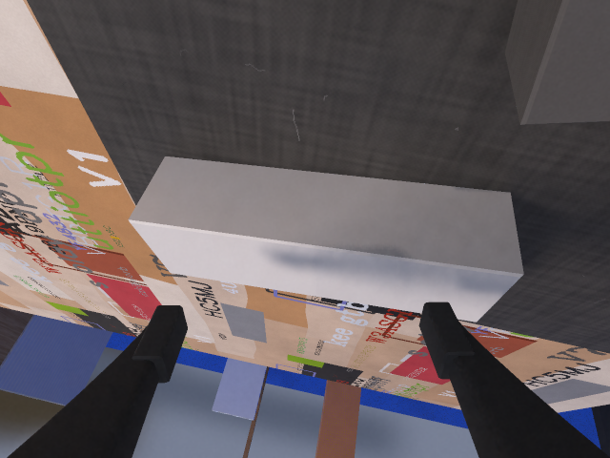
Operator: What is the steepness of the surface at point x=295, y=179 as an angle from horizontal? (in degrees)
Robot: Roughly 90 degrees.
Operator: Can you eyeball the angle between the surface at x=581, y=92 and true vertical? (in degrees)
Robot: Roughly 90 degrees.
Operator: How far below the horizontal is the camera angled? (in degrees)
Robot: Roughly 33 degrees.
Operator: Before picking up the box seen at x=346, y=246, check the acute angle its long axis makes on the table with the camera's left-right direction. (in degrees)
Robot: Roughly 3 degrees.
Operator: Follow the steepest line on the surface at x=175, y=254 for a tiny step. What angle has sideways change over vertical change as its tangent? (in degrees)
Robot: Roughly 90 degrees.
